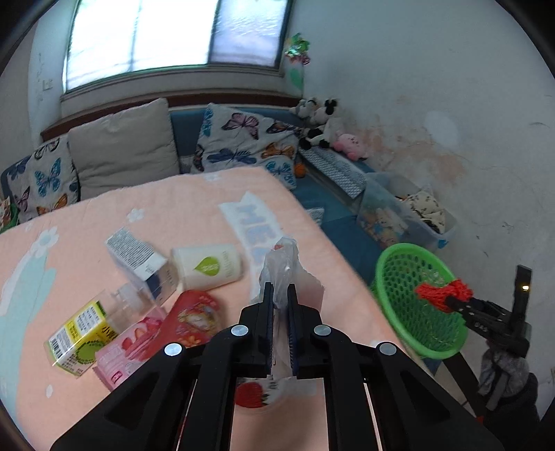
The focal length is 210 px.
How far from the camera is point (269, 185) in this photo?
0.52 m

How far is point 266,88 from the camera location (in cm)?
165.3

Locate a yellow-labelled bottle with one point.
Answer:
(81, 333)

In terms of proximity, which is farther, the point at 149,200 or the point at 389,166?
the point at 389,166

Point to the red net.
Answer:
[442,289]

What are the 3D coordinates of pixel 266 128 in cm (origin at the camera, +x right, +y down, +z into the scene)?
(-6.1, -61.3, 111.2)

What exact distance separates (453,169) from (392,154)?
0.37 meters

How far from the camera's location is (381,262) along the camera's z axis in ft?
1.21

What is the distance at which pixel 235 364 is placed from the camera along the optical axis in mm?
63

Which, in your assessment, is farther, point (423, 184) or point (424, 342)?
point (423, 184)

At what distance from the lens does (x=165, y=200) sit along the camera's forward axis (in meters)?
0.42

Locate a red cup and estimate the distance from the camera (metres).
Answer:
(194, 319), 0.186 metres

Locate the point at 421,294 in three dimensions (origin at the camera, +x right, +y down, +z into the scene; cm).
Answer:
(23.7, 9.5, 28.1)

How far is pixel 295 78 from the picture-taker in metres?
1.31

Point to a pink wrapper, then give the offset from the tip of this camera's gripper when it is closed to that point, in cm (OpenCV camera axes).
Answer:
[128,350], offset (-16.3, 9.1, 3.7)

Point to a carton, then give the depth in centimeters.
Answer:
[139,256], 22.7 centimeters

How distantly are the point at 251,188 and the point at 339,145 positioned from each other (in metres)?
0.87

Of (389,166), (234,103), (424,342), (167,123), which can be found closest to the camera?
(424,342)

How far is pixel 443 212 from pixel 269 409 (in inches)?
37.01

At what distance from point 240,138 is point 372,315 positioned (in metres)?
1.06

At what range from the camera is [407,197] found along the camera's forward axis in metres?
0.80

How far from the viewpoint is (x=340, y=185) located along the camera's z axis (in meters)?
1.07

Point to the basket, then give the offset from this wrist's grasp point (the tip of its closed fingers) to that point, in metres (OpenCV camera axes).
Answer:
[399,274], offset (0.308, 0.062, 0.339)
